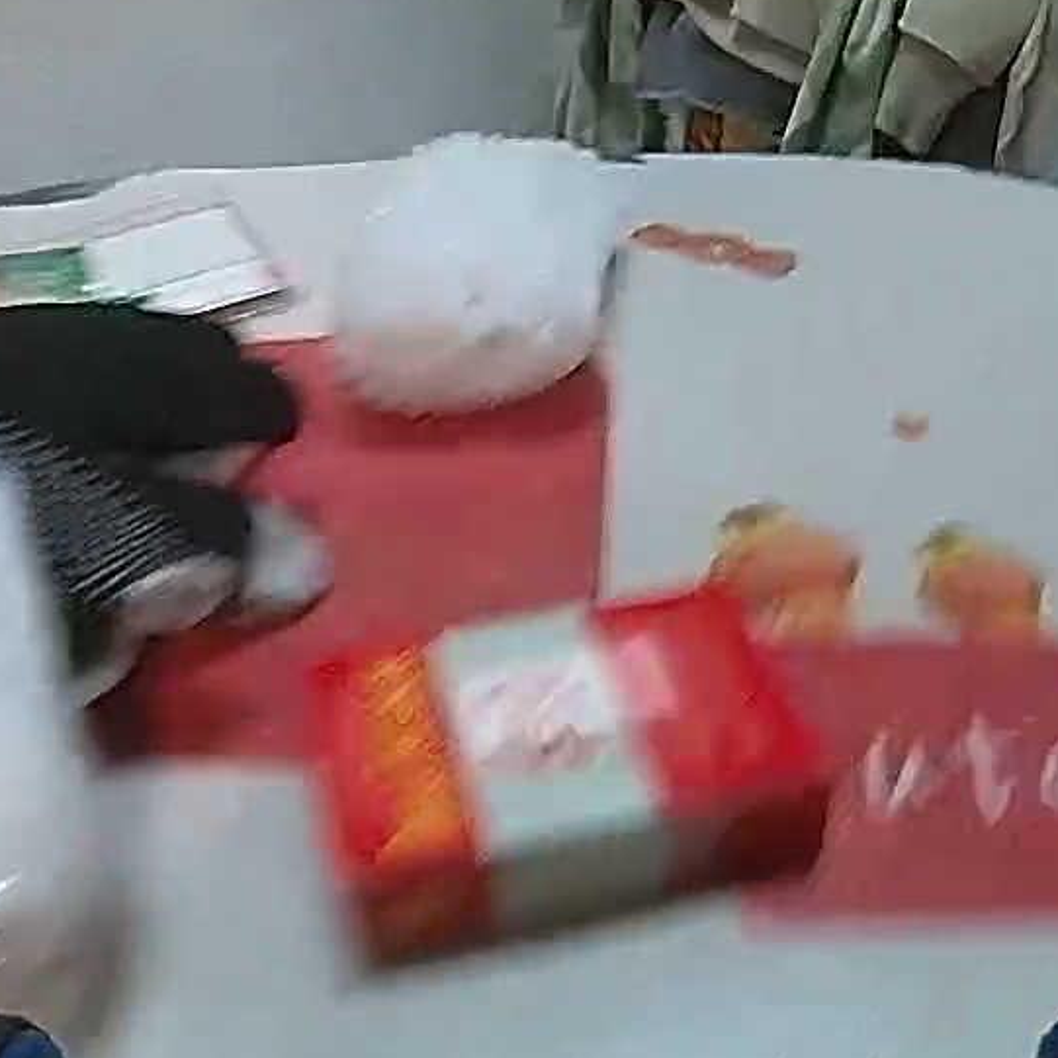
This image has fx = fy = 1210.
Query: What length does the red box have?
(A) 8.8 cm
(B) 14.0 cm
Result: (A) 8.8 cm
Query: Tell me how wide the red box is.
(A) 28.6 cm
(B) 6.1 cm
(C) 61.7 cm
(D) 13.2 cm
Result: (B) 6.1 cm
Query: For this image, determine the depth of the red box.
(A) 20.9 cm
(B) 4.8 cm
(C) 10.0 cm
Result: (A) 20.9 cm
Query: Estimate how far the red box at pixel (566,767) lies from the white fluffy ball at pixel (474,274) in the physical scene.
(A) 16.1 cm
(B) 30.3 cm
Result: (A) 16.1 cm
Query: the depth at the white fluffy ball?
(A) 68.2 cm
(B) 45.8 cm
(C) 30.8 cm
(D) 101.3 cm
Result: (C) 30.8 cm
